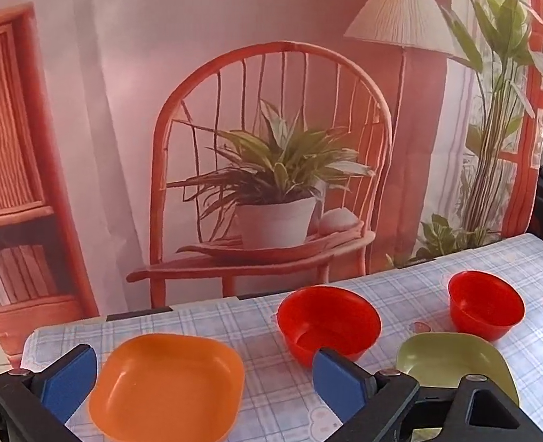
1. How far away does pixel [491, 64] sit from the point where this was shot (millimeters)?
Approximately 672 mm
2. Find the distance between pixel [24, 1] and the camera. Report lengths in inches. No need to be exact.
Approximately 15 in
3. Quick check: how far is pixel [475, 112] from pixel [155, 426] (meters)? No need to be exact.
Approximately 0.77 m
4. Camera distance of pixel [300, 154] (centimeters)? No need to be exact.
Approximately 62 cm
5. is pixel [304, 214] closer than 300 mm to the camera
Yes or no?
No
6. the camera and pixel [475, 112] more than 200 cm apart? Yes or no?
No
